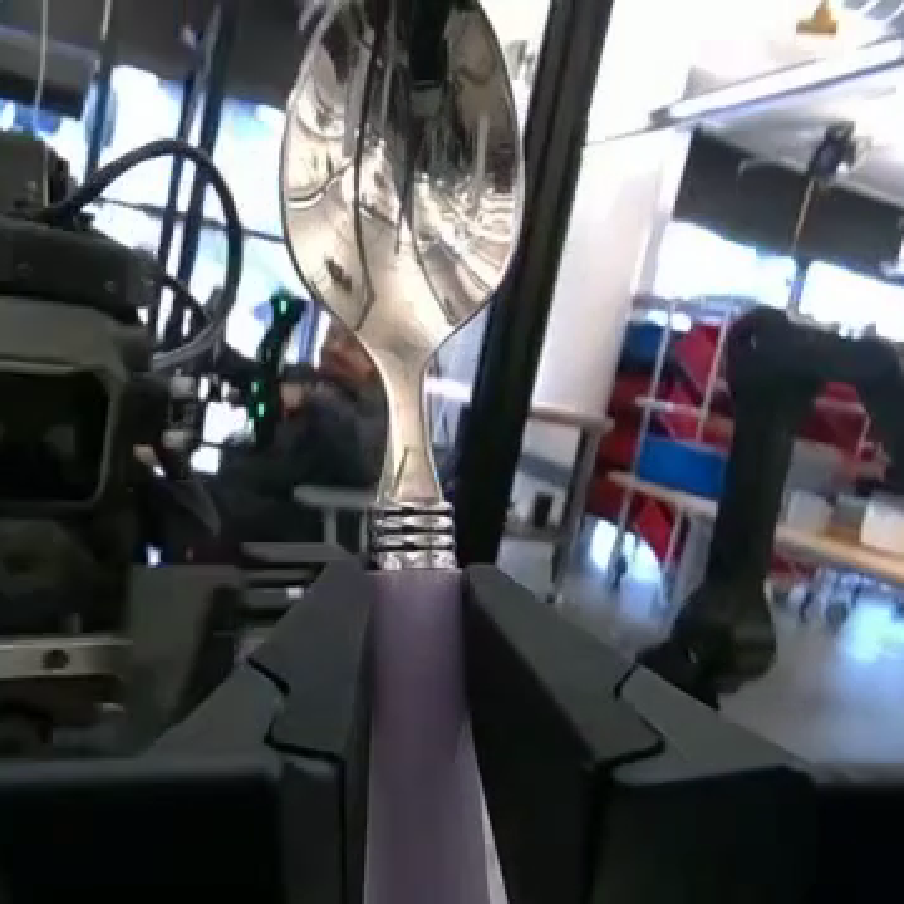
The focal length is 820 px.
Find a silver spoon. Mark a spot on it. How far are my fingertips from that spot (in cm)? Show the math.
Where the fingertips would meet: at (416, 602), depth ≈ 11.0 cm
Silver spoon: at (403, 154), depth ≈ 11.3 cm
Forward = object depth − fingertip depth = 11.3 − 11.0 = 0.3 cm
Right of the fingertips ≈ -0.2 cm
Down from the fingertips ≈ -6.2 cm
Distance = √(forward² + right² + down²) = √(0.3² + (-0.2)² + (-6.2)²) = 6.2 cm
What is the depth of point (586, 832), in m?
0.064
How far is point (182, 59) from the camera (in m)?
3.074
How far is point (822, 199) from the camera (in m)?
4.200
